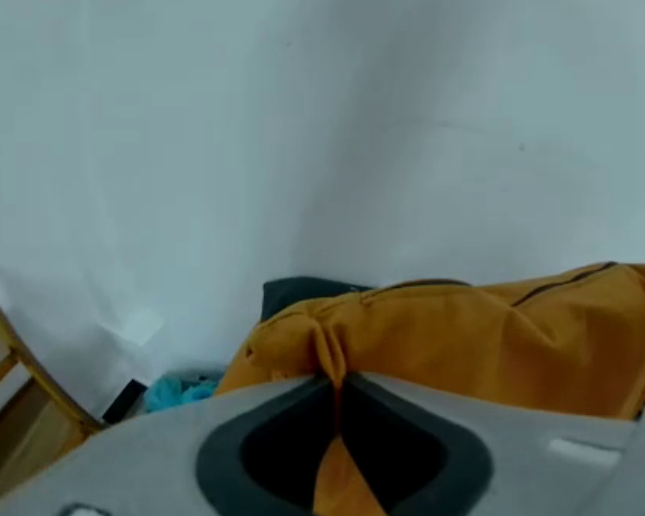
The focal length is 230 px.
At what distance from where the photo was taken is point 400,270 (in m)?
0.397

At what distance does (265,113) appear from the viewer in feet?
1.048

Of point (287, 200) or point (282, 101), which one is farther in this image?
point (287, 200)

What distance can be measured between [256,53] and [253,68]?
2.4cm

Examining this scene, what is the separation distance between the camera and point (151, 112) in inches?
13.24

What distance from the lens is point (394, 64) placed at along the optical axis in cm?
25.6

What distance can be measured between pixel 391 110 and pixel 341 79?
3.21 inches

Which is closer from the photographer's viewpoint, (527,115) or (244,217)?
(527,115)

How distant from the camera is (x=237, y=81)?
0.985 feet

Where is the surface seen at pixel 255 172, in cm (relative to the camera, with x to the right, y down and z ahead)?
(-11.1, -14.0, 36.6)

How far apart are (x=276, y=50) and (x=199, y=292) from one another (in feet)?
1.640

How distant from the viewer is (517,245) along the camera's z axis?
1.078 ft

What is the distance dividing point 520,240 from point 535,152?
0.149 m

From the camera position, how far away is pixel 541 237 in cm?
31.0

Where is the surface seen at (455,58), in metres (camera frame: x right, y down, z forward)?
(0.175, -0.274, 0.233)

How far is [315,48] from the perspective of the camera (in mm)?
264

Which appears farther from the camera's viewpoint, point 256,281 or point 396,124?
point 256,281
